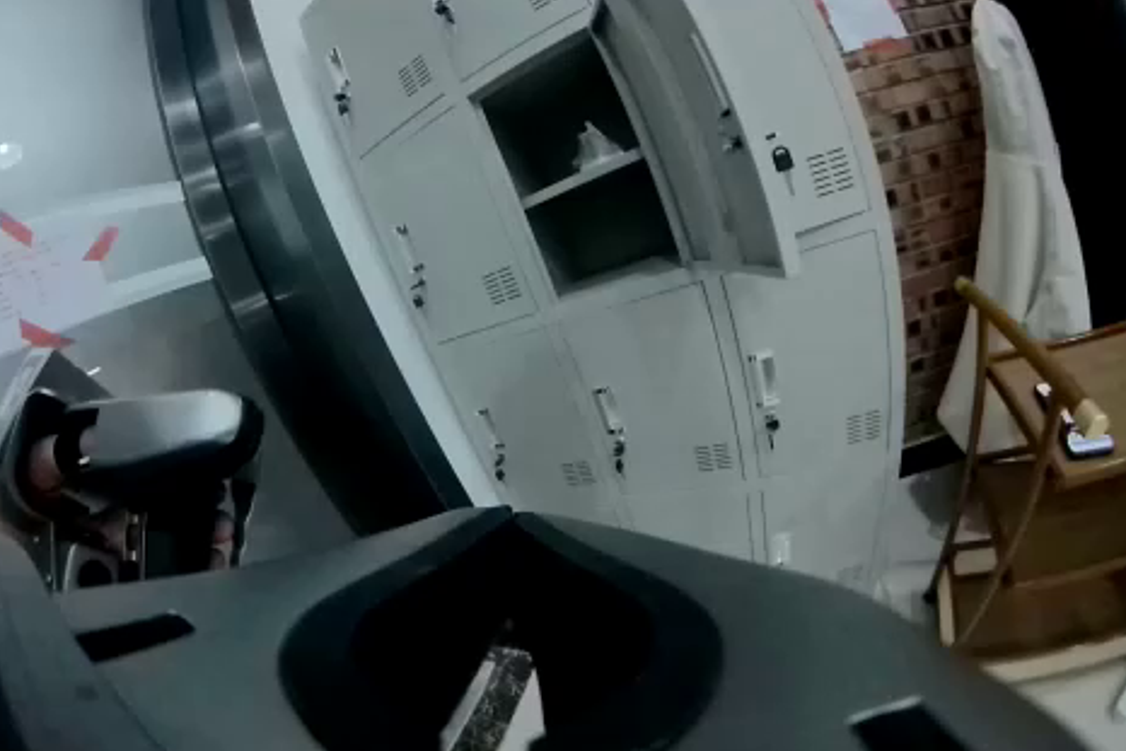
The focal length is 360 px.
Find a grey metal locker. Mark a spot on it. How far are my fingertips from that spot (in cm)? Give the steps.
Where the fingertips would meet: pixel (497, 506), depth ≈ 10.7 cm
Grey metal locker: pixel (424, 189), depth ≈ 70.0 cm
Forward = object depth − fingertip depth = 70.0 − 10.7 = 59.3 cm
Right of the fingertips ≈ -18.9 cm
Down from the fingertips ≈ -34.9 cm
Total distance = √(forward² + right² + down²) = √(59.3² + (-18.9)² + (-34.9)²) = 71.4 cm
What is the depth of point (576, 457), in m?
0.789
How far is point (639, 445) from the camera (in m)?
0.715
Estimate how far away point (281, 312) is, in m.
0.753
